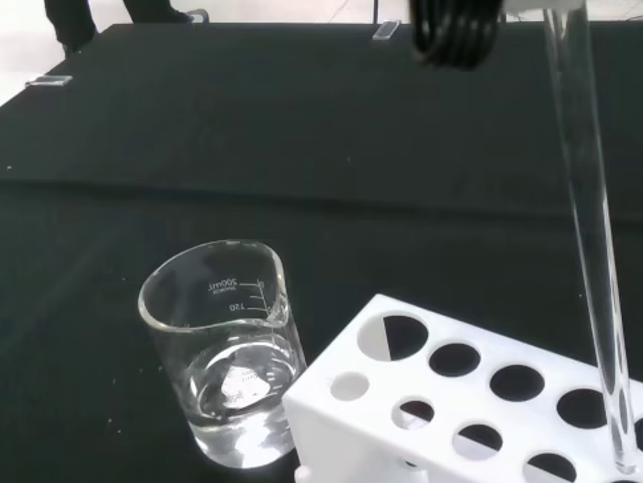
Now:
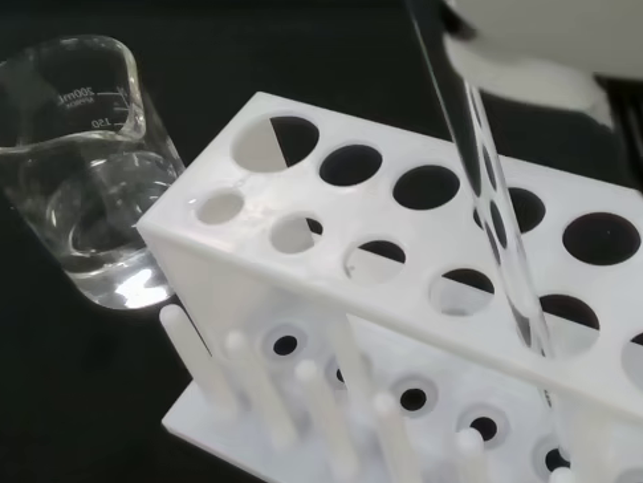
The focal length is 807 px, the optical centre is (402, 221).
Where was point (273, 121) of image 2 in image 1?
[386, 319]
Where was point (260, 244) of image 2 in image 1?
[384, 420]
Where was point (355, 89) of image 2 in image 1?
[437, 286]
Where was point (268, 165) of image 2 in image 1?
[381, 355]
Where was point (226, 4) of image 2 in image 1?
[326, 206]
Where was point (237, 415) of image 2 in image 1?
out of view
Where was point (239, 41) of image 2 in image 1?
[337, 239]
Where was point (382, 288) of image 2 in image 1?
[485, 464]
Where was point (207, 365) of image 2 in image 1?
out of view
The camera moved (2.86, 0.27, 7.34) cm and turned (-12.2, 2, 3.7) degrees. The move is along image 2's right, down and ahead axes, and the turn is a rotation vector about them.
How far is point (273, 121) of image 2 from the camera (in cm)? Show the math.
Match in image 1: (386, 319)
Lens distortion: small
Without the rotation = (386, 319) rotated by (12.2, -2, -3.7) degrees = (359, 148)
Parallax in x = 359 - 273 = 86 px
Pixels from centre = 359 - 402 = -43 px
Depth = (focal length * move right - pixels from centre * move ahead) / parallax = (807 * 2.86 - (-43) * 7.34) / 86 = (2308.02 - (-315.62)) / 86 = 2623.64 / 86 = 30.5 cm
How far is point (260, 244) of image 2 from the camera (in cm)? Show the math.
Match in image 1: (384, 420)
Lens distortion: small
Without the rotation = (384, 420) rotated by (12.2, -2, -3.7) degrees = (364, 246)
Parallax in x = 364 - 260 = 104 px
Pixels from centre = 364 - 402 = -38 px
Depth = (focal length * move right - pixels from centre * move ahead) / parallax = (807 * 2.86 - (-38) * 7.34) / 104 = (2308.02 - (-278.92)) / 104 = 2586.94 / 104 = 24.9 cm
